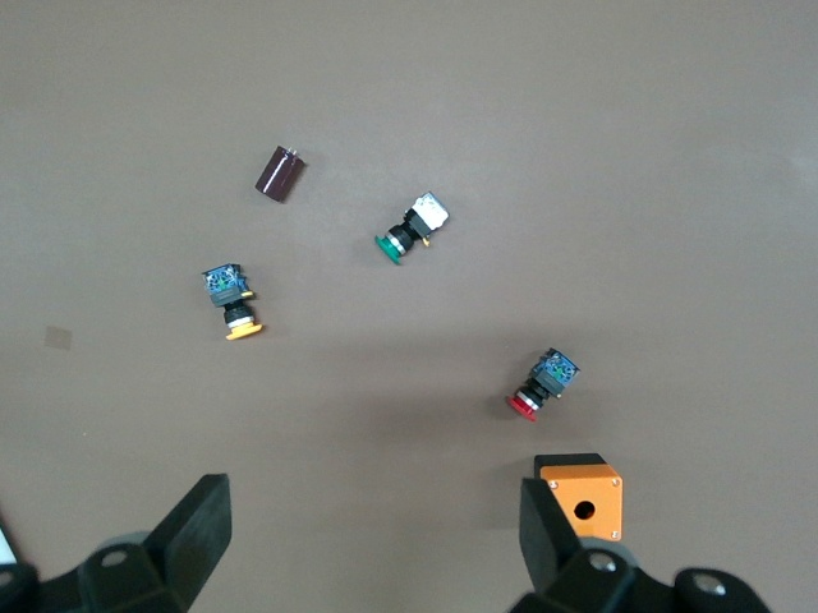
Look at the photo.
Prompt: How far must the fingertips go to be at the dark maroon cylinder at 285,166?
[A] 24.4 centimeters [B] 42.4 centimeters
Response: B

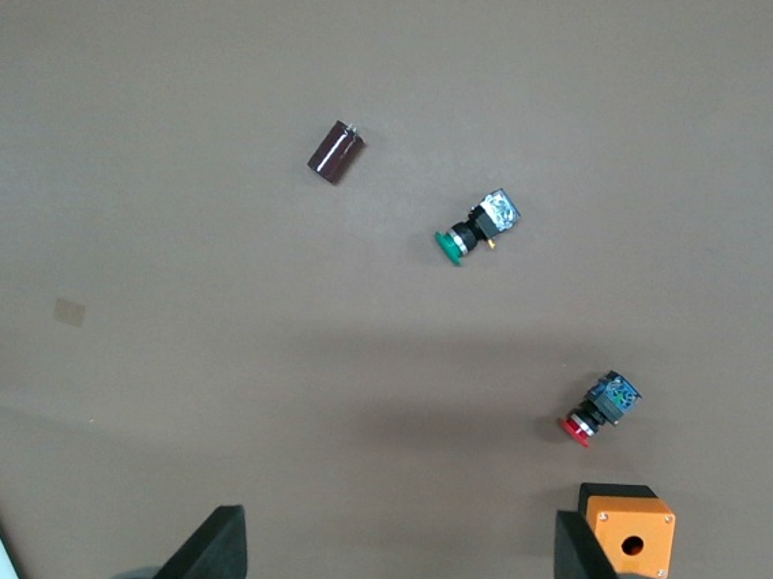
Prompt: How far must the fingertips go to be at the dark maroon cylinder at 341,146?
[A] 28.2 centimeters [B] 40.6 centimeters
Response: B

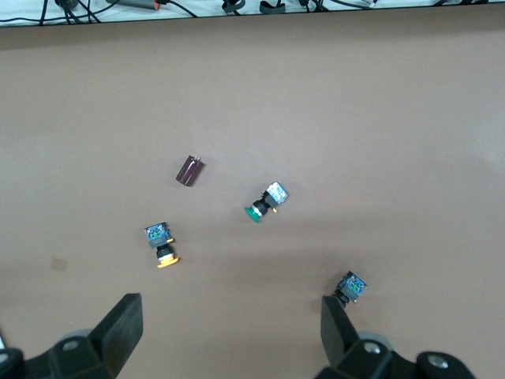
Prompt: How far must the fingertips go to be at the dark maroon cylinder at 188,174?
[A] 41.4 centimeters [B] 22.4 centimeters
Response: A

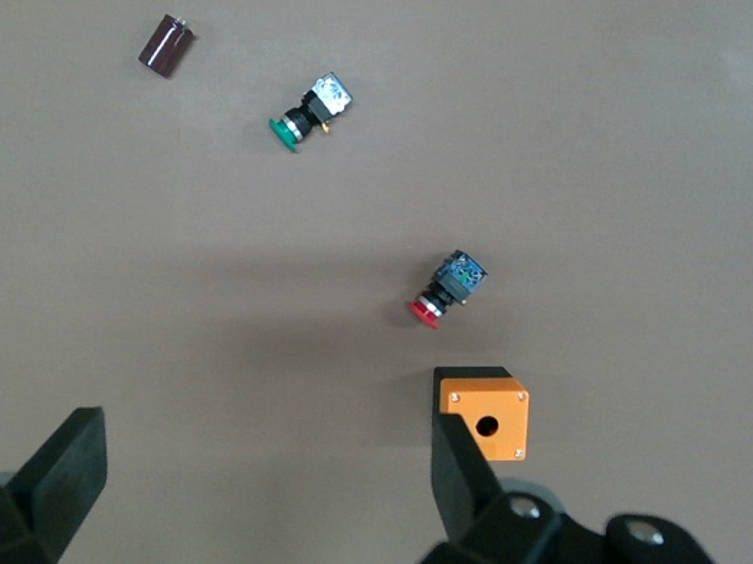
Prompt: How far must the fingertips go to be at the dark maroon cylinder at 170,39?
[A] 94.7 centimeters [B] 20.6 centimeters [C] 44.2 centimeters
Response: C

